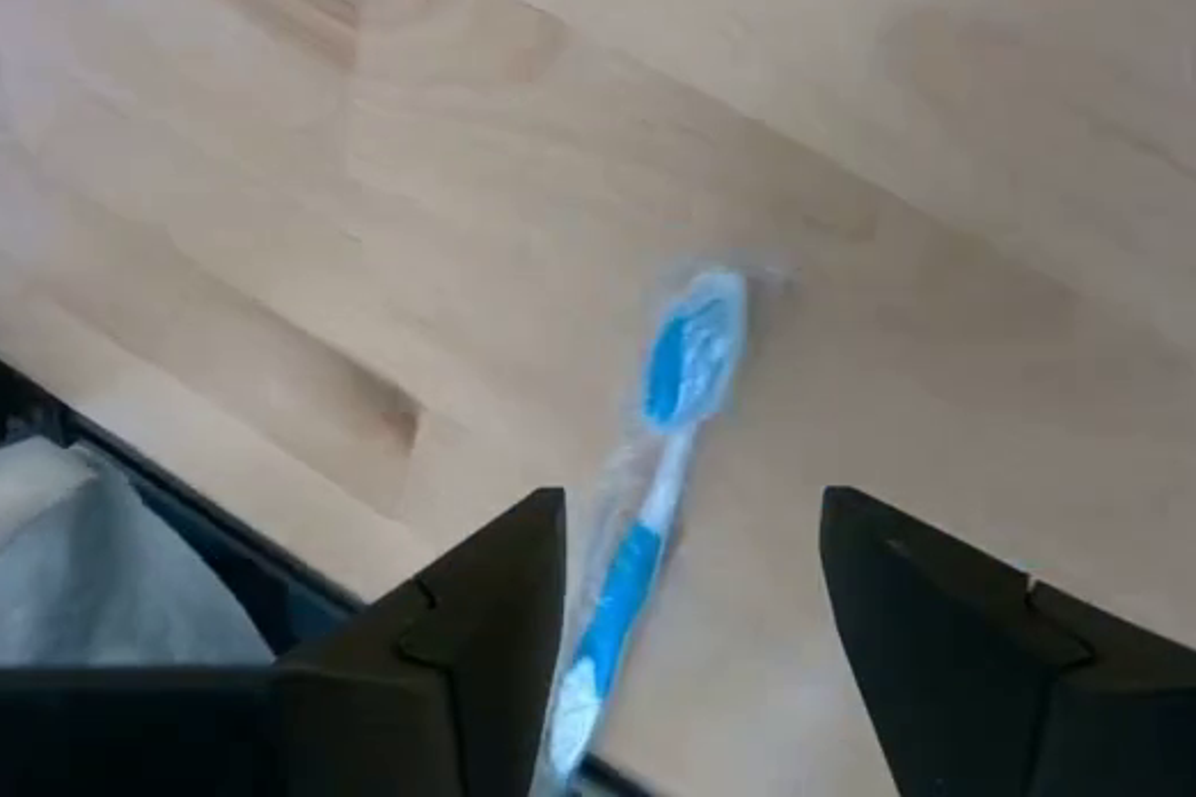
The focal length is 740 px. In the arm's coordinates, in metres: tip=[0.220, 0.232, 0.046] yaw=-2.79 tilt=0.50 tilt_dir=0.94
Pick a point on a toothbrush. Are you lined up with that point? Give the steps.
Toothbrush: at (697, 349)
Spot straight below the gripper: (774, 357)
Error right in the picture ≈ -0.015 m
Error up in the picture ≈ -0.001 m
Picture right, in the arm's axes = (cos(yaw), sin(yaw)) = (cos(-2.79), sin(-2.79)) = (-0.939, -0.344)
Picture up, in the arm's axes = (-sin(yaw), cos(yaw)) = (0.344, -0.939)
Move = error right × picture right + error up × picture up = -0.015 × (-0.939, -0.344) + (-0.001) × (0.344, -0.939) = (0.014, 0.006) m
Target = tip + move = (0.220, 0.232) + (0.014, 0.006) = (0.234, 0.238) m
Length of the move = √(0.014² + 0.006²) = 0.015 m
Lined up (within 0.02 m)? 0.015 < 0.02, so yes
